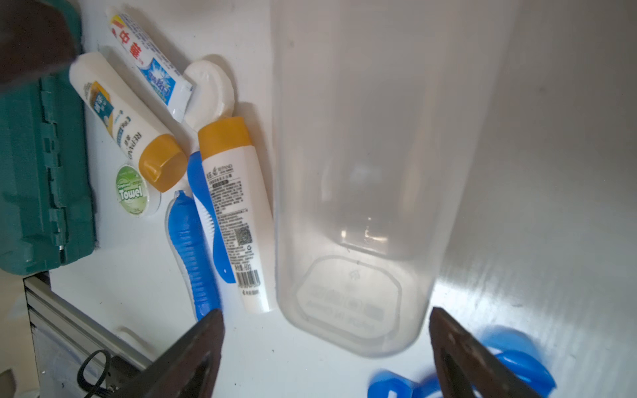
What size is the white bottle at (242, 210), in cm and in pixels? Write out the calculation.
True size ≈ 12.0 cm
Endpoints: (219, 120), (269, 310)
Size in the image = √((269 − 219)² + (310 − 120)²) = 196 px
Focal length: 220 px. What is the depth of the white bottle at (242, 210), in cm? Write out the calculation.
Distance from the camera = focal length × true size / size in the image = 220 × 12.0 / 196 = 13.5 cm
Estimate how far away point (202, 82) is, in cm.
15.2
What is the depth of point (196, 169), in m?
0.16
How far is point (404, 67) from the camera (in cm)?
11.5
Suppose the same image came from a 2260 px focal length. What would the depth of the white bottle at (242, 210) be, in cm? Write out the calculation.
Distance from the camera = focal length × true size / size in the image = 2260 × 12.0 / 196 = 138.4 cm
